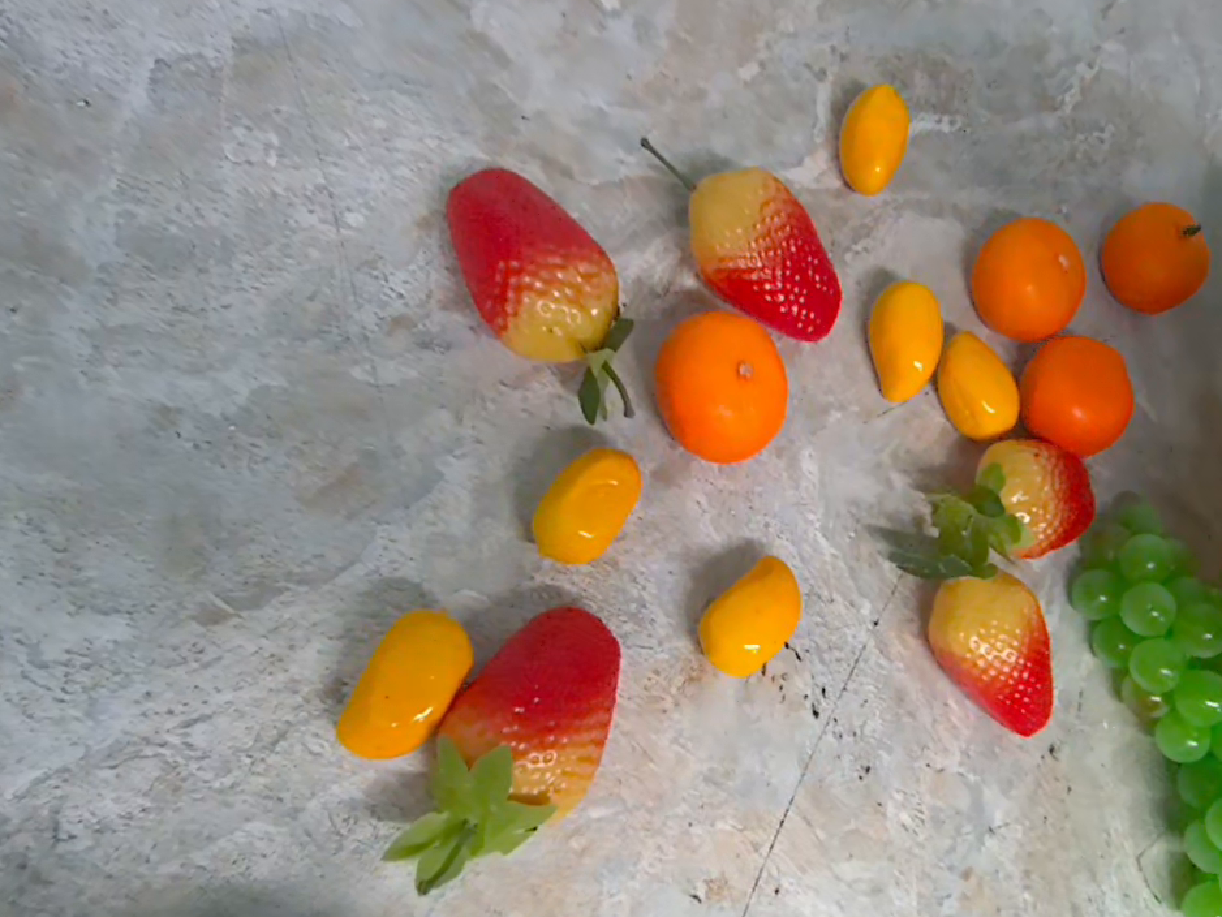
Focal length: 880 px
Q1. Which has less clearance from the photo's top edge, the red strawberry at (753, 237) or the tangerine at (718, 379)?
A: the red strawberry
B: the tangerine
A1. A

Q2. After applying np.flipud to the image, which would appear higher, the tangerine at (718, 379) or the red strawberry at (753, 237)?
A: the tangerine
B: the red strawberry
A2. A

